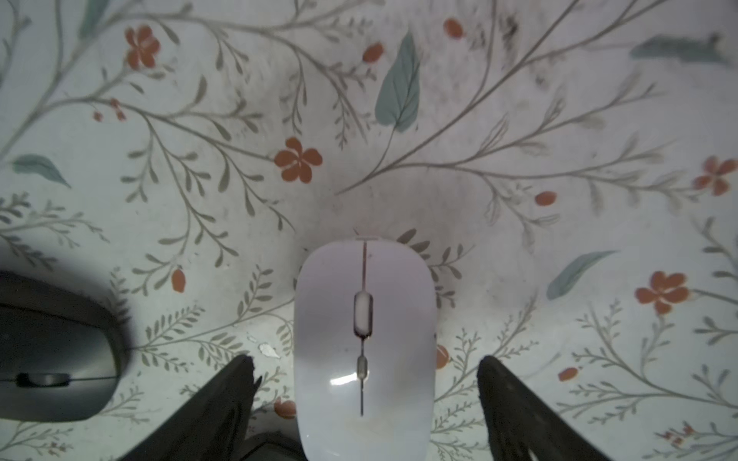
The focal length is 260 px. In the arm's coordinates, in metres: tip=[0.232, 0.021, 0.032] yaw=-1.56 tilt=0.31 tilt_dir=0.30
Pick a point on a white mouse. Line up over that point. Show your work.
White mouse: pixel (365, 319)
Going straight down, the gripper lands at: (367, 373)
Error right in the picture ≈ -0.001 m
Error up in the picture ≈ 0.019 m
Picture right, in the arm's axes = (cos(yaw), sin(yaw)) = (cos(-1.56), sin(-1.56)) = (0.011, -1.000)
Picture up, in the arm's axes = (-sin(yaw), cos(yaw)) = (1.000, 0.011)
Move = error right × picture right + error up × picture up = -0.001 × (0.011, -1.000) + 0.019 × (1.000, 0.011) = (0.019, 0.001) m
Goal = tip + move = (0.232, 0.021) + (0.019, 0.001) = (0.251, 0.022) m
Length of the move = √(0.019² + 0.001²) = 0.019 m
Lined up before moving (within 0.02 m)? 0.019 < 0.02, so yes
